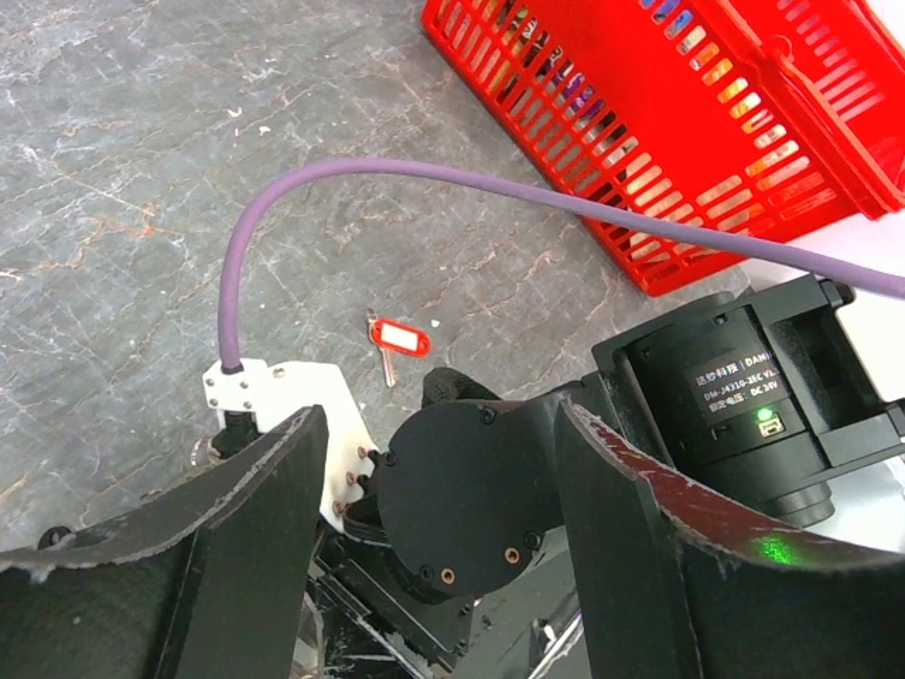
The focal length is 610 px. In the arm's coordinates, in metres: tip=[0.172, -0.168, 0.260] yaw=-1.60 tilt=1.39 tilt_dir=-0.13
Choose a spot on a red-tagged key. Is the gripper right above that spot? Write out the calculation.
Red-tagged key: at (399, 338)
Where the gripper would land: (373, 463)
Offset right in the picture ≈ 0.096 m
Offset up in the picture ≈ 0.164 m
Picture right, in the arm's axes = (cos(yaw), sin(yaw)) = (cos(-1.60), sin(-1.60)) = (-0.029, -1.000)
Picture up, in the arm's axes = (-sin(yaw), cos(yaw)) = (1.000, -0.029)
Move = offset right · picture right + offset up · picture up = 0.096 · (-0.029, -1.000) + 0.164 · (1.000, -0.029) = (0.161, -0.101) m
Goal = tip + move = (0.172, -0.168) + (0.161, -0.101) = (0.333, -0.269) m
Length of the move = √(0.161² + (-0.101)²) = 0.190 m
Lined up (within 0.02 m)? 0.190 ≥ 0.02, so no
